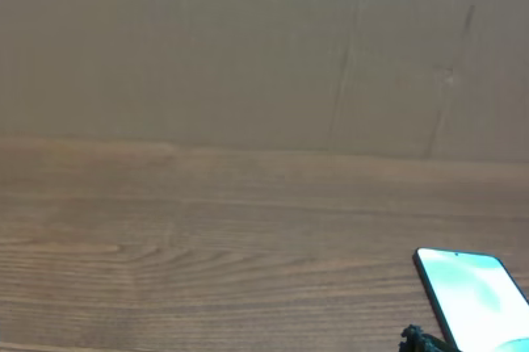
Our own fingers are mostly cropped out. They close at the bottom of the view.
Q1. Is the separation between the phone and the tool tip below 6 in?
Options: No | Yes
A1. No

